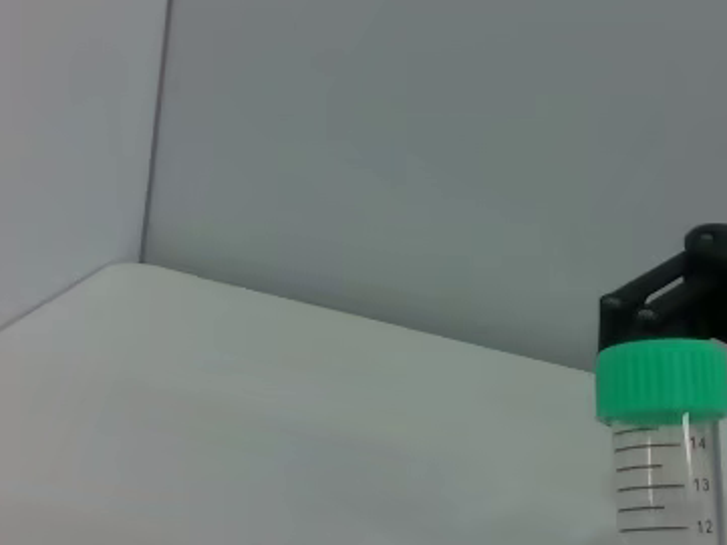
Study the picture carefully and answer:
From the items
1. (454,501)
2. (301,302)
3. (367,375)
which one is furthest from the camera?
(301,302)

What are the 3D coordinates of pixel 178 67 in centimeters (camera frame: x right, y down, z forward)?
(-12.4, -13.8, 83.8)

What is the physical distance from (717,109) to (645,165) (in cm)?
5.5

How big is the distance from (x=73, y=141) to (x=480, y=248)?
269 mm

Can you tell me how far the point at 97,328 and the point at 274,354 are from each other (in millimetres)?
106

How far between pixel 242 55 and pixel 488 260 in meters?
0.213

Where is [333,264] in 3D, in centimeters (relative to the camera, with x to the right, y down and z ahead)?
(-2.1, -0.6, 84.8)

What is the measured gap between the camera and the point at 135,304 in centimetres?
78.1

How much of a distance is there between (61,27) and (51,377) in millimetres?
191

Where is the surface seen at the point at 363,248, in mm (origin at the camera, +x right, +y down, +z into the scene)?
(0, -17, 839)

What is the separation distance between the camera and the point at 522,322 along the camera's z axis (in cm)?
82.6

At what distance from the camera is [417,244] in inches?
32.60

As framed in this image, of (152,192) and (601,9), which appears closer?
(601,9)

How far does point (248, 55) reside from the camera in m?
0.824

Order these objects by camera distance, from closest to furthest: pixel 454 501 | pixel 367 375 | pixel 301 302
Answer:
pixel 454 501 < pixel 367 375 < pixel 301 302

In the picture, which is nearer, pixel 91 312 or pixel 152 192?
pixel 91 312

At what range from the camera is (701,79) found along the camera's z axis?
754mm

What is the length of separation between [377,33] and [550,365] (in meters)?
0.246

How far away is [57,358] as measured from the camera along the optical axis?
2.239 ft

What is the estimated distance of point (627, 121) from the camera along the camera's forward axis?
2.531 feet

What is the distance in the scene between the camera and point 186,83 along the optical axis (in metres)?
0.840

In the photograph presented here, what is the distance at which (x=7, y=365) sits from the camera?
0.666 meters
